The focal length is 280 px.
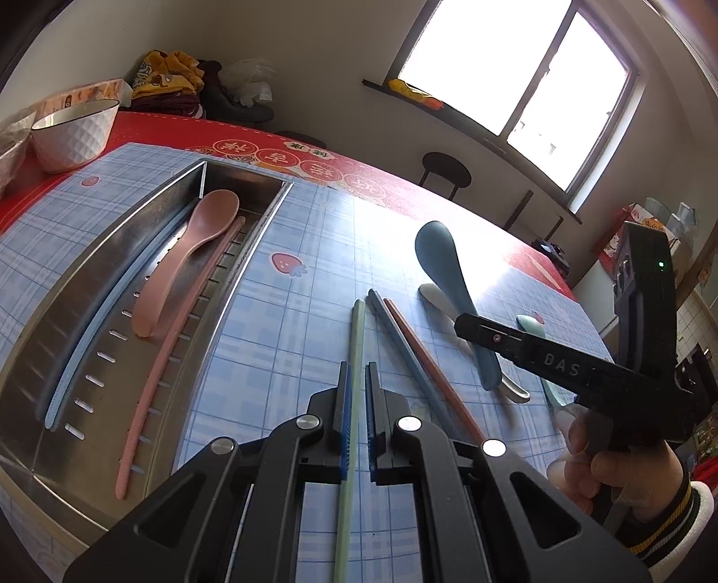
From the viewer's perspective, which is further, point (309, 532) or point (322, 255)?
point (322, 255)

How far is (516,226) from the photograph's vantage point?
1.369 m

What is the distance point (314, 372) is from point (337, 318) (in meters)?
0.048

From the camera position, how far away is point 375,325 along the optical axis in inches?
7.87

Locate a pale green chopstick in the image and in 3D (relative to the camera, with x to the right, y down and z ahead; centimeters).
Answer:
[355, 332], at (-0.1, 2.3, 18.5)

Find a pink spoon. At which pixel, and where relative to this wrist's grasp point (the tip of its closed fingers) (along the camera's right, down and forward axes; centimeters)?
(197, 242), offset (-10.9, -7.3, 3.4)

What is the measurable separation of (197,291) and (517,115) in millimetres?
1631

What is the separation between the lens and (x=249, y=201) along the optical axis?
23.1 centimetres

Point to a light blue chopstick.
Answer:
(102, 309)

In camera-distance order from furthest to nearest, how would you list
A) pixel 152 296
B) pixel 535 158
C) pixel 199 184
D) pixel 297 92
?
pixel 535 158 > pixel 297 92 > pixel 199 184 > pixel 152 296

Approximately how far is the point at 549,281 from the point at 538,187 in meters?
1.073

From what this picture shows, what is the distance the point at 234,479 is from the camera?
5.9 cm

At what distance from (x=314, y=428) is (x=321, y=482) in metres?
0.017

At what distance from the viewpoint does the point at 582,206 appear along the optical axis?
1.247 meters

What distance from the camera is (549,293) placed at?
44.5 centimetres

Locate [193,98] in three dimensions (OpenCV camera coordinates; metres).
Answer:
(-0.452, -0.553, 0.514)

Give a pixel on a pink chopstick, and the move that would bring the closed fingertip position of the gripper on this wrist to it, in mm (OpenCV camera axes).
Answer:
[179, 327], offset (-98, -18, -1)

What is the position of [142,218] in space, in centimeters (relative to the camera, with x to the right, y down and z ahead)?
(-14.2, -5.3, 13.7)

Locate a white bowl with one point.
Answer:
[72,130]

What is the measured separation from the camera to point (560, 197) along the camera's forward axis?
4.347 ft

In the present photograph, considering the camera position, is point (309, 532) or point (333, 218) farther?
point (333, 218)

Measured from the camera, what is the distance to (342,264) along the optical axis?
237mm

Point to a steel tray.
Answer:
(89, 278)
